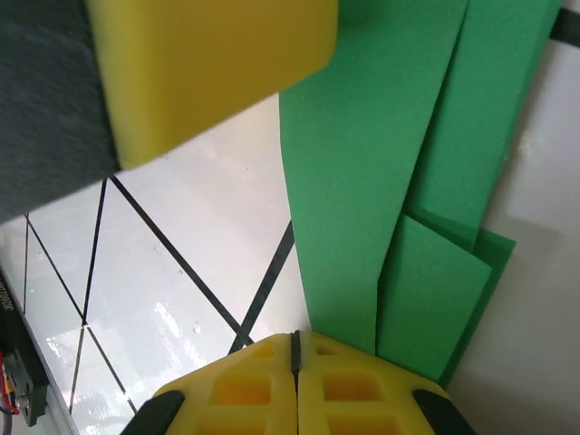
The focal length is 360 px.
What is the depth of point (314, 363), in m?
0.072
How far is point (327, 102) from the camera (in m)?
0.075
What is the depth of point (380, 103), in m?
0.068
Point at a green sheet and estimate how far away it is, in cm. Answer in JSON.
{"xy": [504, 33], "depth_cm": 5.4}
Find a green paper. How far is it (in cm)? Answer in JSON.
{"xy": [355, 120], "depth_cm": 7.2}
